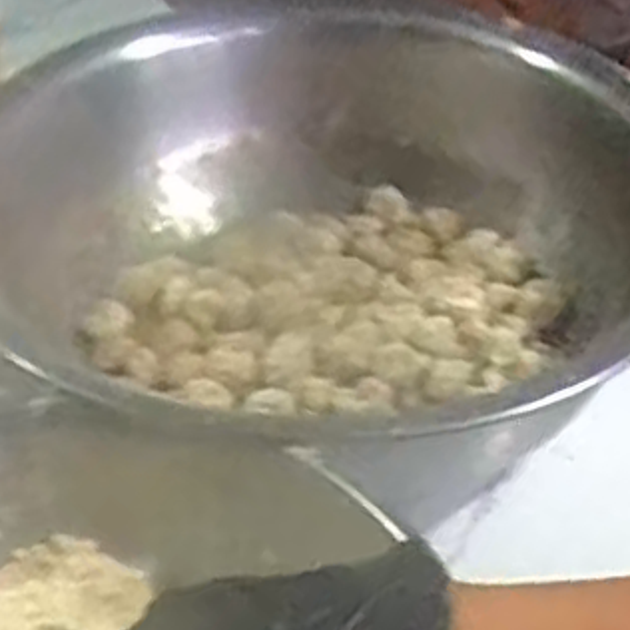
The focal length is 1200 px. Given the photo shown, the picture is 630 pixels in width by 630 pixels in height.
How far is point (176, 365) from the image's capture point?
676mm

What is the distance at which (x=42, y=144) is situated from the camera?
0.67 metres

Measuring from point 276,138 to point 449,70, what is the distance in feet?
0.40

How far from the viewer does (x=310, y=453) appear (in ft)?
1.59

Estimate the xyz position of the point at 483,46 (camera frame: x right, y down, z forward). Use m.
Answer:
(0.104, -0.166, 0.762)

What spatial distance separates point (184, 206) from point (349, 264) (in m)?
0.14

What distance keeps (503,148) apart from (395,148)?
78 millimetres

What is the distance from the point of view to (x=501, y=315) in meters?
0.69

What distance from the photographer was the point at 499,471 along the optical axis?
1.984 ft

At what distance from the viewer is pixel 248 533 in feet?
1.65

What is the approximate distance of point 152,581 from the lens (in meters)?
0.53

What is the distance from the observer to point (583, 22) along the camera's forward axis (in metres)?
2.15

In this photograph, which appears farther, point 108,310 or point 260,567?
point 108,310

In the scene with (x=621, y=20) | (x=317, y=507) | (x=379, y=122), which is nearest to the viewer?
(x=317, y=507)

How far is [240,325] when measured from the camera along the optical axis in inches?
27.42

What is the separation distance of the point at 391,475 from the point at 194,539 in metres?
0.13

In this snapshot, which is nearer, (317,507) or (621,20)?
(317,507)

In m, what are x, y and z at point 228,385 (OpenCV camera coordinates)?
(-0.047, 0.038, 0.646)

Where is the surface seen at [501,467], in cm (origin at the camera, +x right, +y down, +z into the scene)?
(9.3, 7.6, 60.3)

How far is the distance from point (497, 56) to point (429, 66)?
4.1 cm

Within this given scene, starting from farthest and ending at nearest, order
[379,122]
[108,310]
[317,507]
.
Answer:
[379,122]
[108,310]
[317,507]

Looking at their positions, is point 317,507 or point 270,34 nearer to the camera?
point 317,507

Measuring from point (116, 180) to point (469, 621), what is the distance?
457 mm
